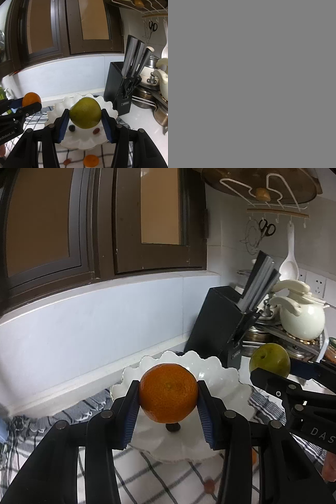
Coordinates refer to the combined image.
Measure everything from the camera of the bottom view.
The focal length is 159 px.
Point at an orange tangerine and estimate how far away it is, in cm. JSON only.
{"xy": [168, 392], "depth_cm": 9.8}
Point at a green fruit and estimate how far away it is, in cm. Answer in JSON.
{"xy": [269, 360], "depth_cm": 13.3}
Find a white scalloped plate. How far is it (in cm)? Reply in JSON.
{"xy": [224, 374], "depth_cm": 35.5}
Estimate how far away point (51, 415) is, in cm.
28.0
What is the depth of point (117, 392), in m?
0.298
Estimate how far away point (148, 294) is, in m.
0.375
